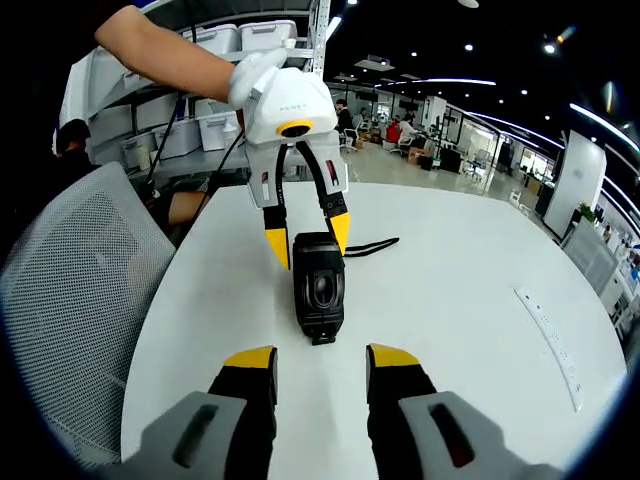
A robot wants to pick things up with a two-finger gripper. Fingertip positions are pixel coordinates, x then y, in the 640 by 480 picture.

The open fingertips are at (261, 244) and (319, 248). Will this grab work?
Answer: No

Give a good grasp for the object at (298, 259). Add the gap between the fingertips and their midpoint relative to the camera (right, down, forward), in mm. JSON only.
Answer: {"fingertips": [[283, 281], [353, 276]], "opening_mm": 64, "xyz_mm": [-4, 29, 189]}

